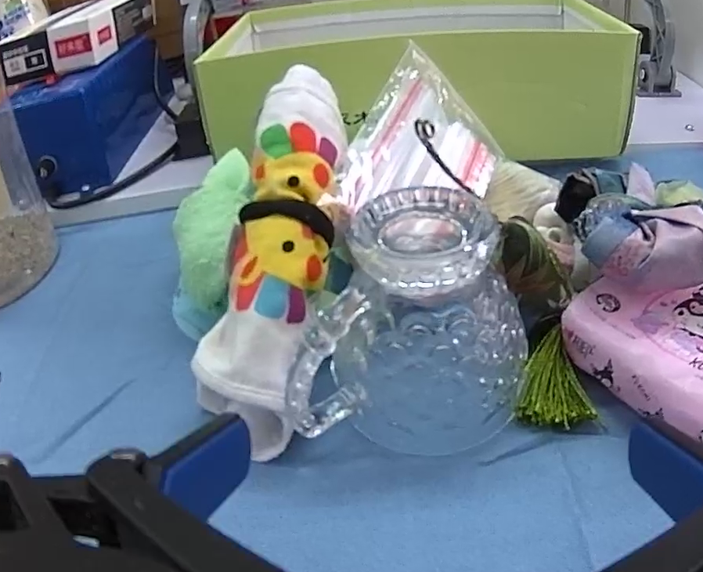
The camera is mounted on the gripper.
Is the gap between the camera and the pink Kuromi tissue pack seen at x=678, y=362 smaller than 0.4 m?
Yep.
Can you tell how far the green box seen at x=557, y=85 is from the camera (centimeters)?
33.2 cm.
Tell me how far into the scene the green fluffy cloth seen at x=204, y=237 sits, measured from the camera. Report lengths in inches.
10.6 in.
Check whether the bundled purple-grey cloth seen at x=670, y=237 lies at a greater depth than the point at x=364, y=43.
Nope.
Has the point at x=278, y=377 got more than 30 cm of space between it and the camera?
Nope.
